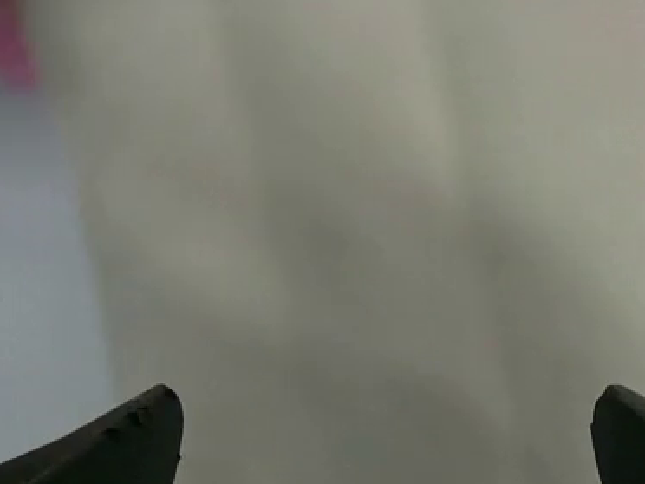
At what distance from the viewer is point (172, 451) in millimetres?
144

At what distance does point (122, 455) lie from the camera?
0.387 feet

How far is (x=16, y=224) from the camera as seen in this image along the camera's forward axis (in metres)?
0.334

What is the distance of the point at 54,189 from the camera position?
33.0cm

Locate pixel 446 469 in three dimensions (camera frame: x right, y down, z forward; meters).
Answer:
(0.046, 0.084, 0.243)

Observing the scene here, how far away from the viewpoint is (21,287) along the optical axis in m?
0.331

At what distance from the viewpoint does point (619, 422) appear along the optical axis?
124 millimetres

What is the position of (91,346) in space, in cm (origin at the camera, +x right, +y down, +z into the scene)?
(-10.5, 4.8, 31.9)

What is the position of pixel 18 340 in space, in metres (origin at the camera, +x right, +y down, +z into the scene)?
(-0.141, 0.047, 0.329)

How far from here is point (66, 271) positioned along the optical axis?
32.5cm

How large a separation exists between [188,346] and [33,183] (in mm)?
119

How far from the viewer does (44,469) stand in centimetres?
10.0

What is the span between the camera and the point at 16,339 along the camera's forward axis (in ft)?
1.082
